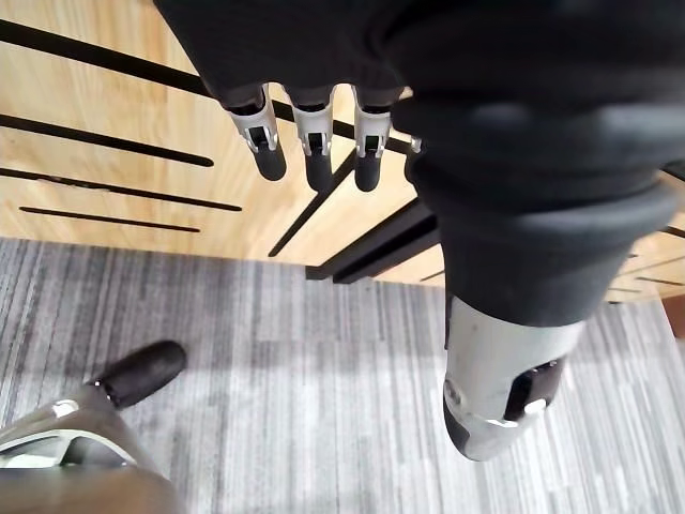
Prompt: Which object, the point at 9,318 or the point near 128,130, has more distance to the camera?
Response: The point at 9,318

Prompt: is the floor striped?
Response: yes, it is

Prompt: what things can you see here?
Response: robot fingers, slotted wood panel, grey carpet

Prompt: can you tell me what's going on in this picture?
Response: a robot hand with black and silver fingers hangs in front of a light wooden surface with dark slots, above a grey streaky floor.

